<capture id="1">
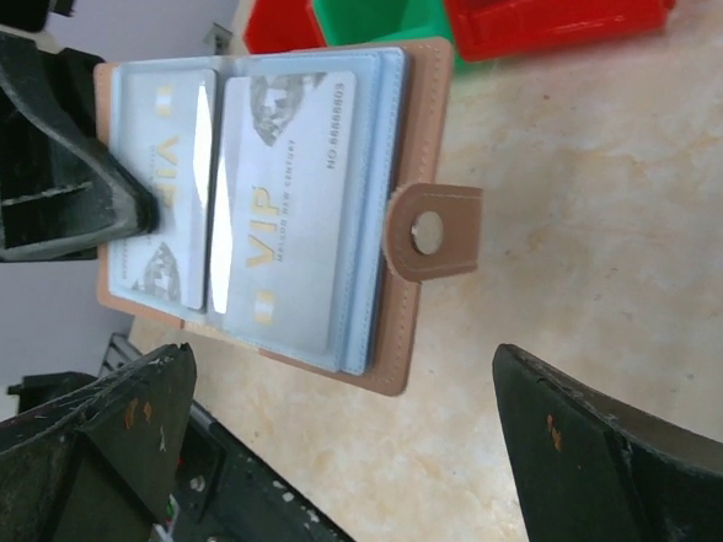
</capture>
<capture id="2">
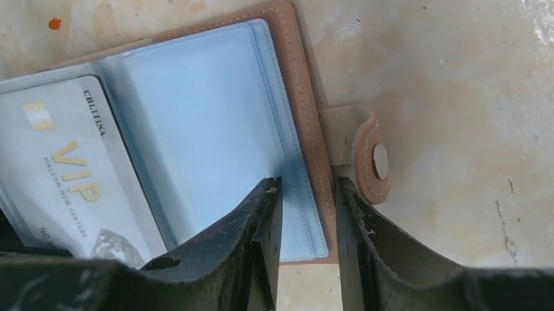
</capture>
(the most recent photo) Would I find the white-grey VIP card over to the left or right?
left
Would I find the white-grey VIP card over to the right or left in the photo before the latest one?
left
